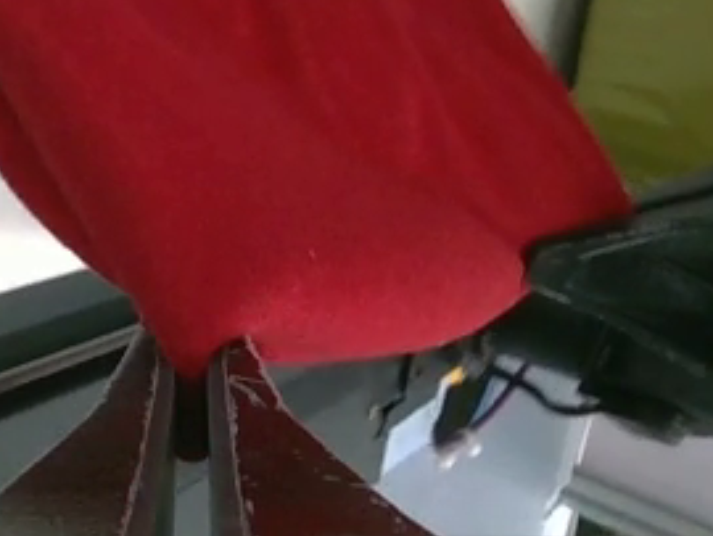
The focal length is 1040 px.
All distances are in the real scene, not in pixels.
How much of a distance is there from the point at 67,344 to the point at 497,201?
5.24 inches

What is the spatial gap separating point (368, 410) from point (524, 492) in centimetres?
33.8

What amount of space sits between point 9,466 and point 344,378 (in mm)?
201

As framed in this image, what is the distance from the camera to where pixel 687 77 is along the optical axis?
1.794 ft

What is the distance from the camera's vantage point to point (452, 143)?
284 mm

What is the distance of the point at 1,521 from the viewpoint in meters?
0.077

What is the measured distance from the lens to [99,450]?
0.307ft

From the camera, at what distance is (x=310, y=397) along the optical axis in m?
0.453

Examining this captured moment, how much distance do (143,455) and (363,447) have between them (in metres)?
0.430

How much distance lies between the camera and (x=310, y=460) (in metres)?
0.094

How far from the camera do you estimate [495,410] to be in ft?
2.159

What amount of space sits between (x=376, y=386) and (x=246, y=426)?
1.337ft

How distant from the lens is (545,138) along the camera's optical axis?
30.5cm

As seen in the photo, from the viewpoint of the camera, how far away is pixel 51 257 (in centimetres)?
28.8

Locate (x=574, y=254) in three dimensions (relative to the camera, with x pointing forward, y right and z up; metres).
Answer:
(0.302, 0.060, 0.004)

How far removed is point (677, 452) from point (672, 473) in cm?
2.2

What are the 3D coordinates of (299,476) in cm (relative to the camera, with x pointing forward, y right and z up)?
(9.0, -0.5, -1.8)

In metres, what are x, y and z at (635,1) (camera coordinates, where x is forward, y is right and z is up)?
(0.553, 0.142, 0.138)
